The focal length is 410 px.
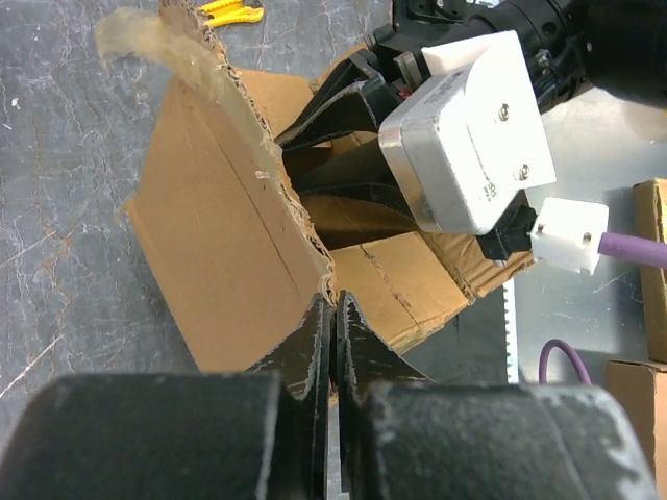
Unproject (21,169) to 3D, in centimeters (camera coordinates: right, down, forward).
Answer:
(-27.7, -7.2, 35.2)

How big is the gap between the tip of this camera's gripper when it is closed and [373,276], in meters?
0.083

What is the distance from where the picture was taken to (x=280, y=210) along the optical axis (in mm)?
152

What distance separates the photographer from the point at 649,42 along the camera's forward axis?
0.411 feet

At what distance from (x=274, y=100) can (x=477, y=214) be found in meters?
0.179

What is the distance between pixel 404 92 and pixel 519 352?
34.7 centimetres

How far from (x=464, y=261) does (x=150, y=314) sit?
10.57 inches

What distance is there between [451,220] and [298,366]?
0.067m

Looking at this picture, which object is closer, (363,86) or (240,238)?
(363,86)

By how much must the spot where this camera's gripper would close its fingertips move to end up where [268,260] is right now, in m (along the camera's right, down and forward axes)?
(-0.027, -0.015, 0.016)

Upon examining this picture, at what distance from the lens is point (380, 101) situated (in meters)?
0.161

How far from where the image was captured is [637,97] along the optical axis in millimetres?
141

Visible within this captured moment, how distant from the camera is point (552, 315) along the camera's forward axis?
43.7 cm

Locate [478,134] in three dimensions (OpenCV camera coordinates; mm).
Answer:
(37, -31, 109)

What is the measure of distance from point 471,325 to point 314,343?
0.351 metres

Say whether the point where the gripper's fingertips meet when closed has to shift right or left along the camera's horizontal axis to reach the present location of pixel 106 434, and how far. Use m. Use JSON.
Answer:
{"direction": "left", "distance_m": 0.016}

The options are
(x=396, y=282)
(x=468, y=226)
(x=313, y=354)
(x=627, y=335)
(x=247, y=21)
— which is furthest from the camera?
(x=627, y=335)

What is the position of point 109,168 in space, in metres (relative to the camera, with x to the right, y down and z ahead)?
(-0.208, -0.076, 0.368)

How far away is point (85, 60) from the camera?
0.377m

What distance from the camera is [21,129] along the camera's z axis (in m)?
0.357

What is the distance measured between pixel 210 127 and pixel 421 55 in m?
0.096

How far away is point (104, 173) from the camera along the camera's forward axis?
0.366 metres

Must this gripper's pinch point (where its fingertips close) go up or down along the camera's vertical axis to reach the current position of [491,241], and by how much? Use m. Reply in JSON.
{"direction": "up", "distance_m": 0.022}

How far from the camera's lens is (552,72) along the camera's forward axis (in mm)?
172

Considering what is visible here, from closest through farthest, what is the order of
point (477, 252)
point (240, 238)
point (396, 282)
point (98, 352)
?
point (240, 238) < point (396, 282) < point (477, 252) < point (98, 352)

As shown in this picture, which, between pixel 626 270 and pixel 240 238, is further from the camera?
pixel 626 270
